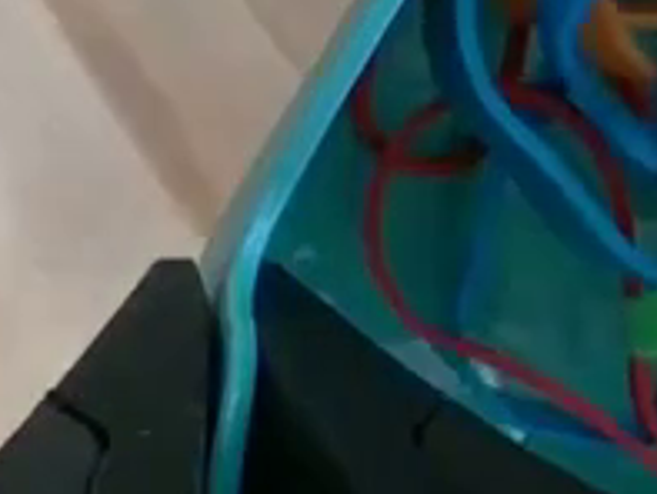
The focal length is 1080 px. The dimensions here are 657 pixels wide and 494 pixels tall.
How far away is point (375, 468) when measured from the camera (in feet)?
0.229

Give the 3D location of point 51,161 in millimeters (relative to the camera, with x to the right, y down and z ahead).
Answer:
(-70, -21, 267)

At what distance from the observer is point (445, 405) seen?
7.8 centimetres

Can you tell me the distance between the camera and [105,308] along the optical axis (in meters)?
0.272

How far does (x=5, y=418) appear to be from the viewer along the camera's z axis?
0.271m

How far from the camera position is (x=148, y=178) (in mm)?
270

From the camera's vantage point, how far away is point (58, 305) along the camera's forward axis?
27.0 cm

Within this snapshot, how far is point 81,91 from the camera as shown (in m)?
0.266

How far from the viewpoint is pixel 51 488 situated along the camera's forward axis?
0.063m

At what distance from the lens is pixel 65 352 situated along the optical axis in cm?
27.1

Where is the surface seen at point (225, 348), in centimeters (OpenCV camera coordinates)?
(-0.9, 0.8, 9.0)

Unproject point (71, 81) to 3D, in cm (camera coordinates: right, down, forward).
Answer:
(-6.4, -4.1, 26.5)
